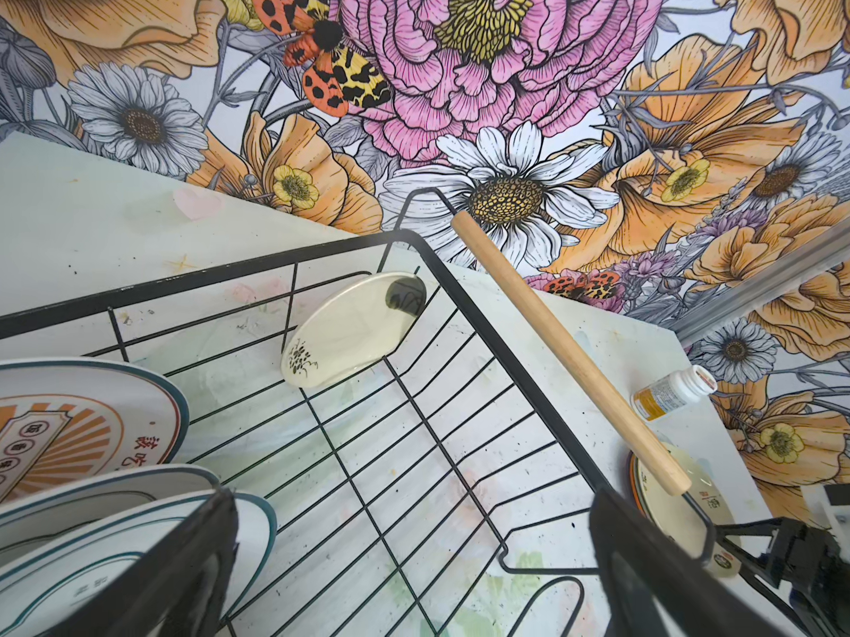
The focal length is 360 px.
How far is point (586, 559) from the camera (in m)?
0.40
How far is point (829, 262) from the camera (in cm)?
61.1
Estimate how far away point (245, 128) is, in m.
0.41
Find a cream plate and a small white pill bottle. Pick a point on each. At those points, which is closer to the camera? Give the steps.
Cream plate: at (356, 328), depth ~ 34.1 cm
Small white pill bottle: at (681, 388), depth ~ 51.4 cm
Comparison: 34.1 < 51.4
Closer: cream plate
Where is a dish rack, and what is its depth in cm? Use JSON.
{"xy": [423, 472], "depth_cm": 37.3}
